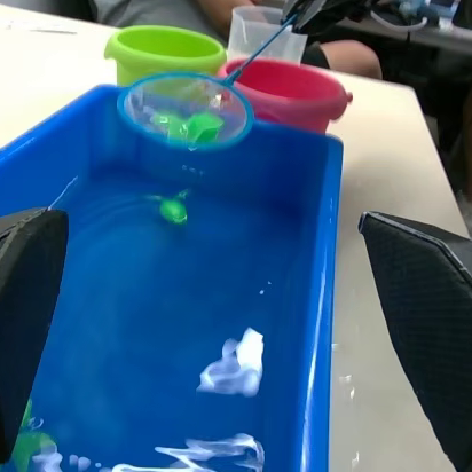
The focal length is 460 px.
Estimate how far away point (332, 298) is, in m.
0.194
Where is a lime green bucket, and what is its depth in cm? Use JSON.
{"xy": [177, 48], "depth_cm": 45.5}
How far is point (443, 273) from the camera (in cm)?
6.9
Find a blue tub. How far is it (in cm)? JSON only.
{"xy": [162, 297], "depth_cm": 26.8}
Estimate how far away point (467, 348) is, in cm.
6.4
